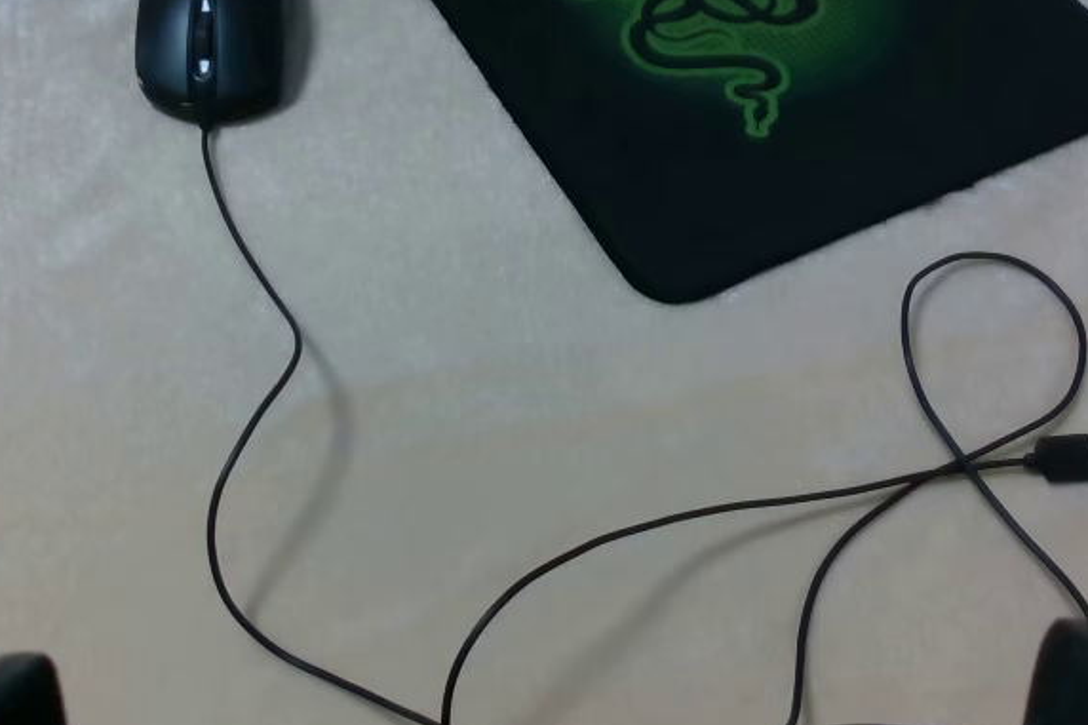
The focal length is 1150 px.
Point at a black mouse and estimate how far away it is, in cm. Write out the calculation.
Position in the image: (210, 33)
Edge pixels: (136, 52), (282, 52)
Size in the image = 282 - 136 = 146 px
Actual size: about 5.7 cm
Depth = focal length * actual size / size in the image = 1150 * 5.7 / 146 = 44.9 cm
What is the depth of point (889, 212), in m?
0.439
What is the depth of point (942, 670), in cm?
34.8
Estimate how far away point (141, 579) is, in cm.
36.3
